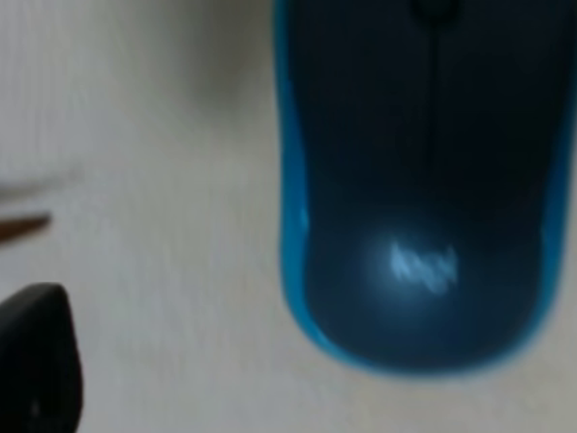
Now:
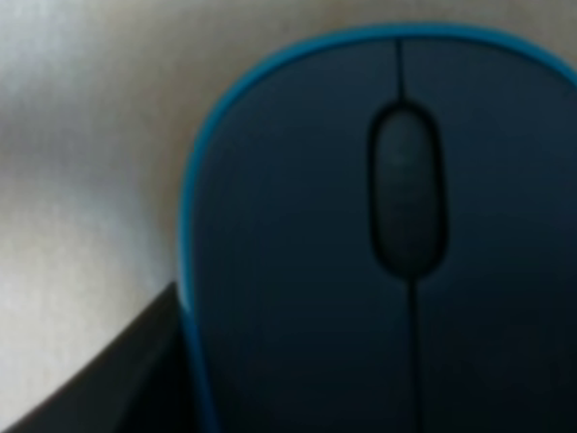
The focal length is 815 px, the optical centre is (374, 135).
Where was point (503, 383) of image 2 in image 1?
on the gripper
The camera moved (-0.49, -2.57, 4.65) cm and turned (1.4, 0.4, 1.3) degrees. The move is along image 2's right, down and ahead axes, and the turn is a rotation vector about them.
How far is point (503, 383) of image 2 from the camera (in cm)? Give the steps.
Match in image 1: it moves with the camera, so can't triangulate
Depth ≈ 9.3 cm
